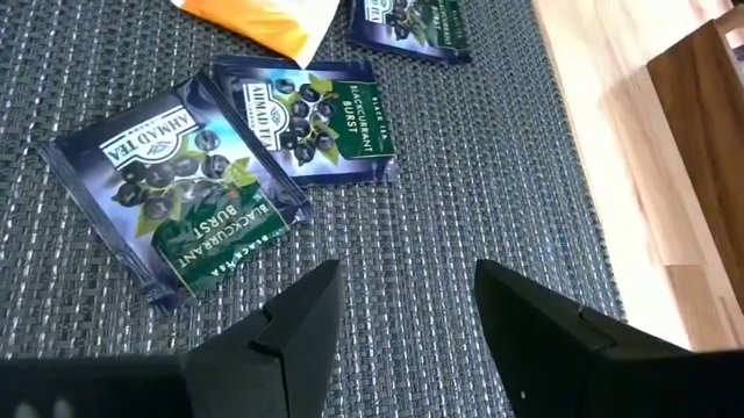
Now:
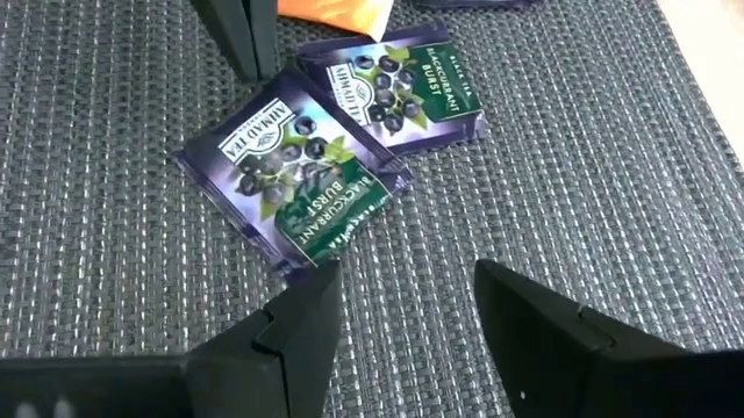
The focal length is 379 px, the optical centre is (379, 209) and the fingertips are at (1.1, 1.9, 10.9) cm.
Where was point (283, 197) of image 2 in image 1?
[167, 214]
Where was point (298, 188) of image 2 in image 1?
[186, 206]
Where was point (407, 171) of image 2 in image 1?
[310, 204]
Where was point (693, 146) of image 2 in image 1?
[571, 218]
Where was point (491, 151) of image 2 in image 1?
[397, 196]
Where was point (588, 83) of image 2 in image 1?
[495, 146]
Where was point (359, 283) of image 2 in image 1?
[239, 317]
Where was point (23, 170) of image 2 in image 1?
out of view
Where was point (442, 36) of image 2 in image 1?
[368, 76]
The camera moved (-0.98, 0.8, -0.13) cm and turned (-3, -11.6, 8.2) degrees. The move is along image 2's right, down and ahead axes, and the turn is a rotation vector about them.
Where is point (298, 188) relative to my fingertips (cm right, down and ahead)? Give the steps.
Same point in image 1: (186, 206)
Lens distortion: small
With the camera's turn undone = (186, 206) rotated by (3, 11.6, -8.2) degrees = (275, 207)
Disparity in x = 275 - 298 = -23 px
Pixels from centre = 275 - 379 = -104 px
Depth = (focal length × move right - pixels from centre × move ahead) / disparity = (379 × (-0.98) - (-104) × (-0.13)) / (-23) = (-371.42 - 13.52) / (-23) = -384.94 / (-23) = 16.7 cm
Right of the camera = (x - centre x) × depth / focal length = (298 - 379) × 16.7 / 379 = -3.6 cm
Down from the camera = (y - centre y) × depth / focal length = (188 - 209) × 16.7 / 379 = -0.9 cm
Offset = (right, down, depth) - fingertips = (-3.6, -0.9, 16.7) - (1.1, 1.9, 10.9) = (-4.7, -2.8, 5.8) cm
Would closing now pinch that exact spot? no
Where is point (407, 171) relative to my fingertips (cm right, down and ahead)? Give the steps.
Same point in image 1: (310, 204)
Lens distortion: small
With the camera's turn undone = (310, 204) rotated by (3, 11.6, -8.2) degrees = (386, 189)
Disparity in x = 386 - 407 = -21 px
Pixels from centre = 386 - 379 = 7 px
Depth = (focal length × move right - pixels from centre × move ahead) / disparity = (379 × (-0.98) - 7 × (-0.13)) / (-21) = (-371.42 - (-0.91)) / (-21) = -370.51 / (-21) = 17.6 cm
Right of the camera = (x - centre x) × depth / focal length = (407 - 379) × 17.6 / 379 = 1.3 cm
Down from the camera = (y - centre y) × depth / focal length = (171 - 209) × 17.6 / 379 = -1.8 cm
Offset = (right, down, depth) - fingertips = (1.3, -1.8, 17.6) - (1.1, 1.9, 10.9) = (0.2, -3.7, 6.7) cm
Would closing now pinch that exact spot? no
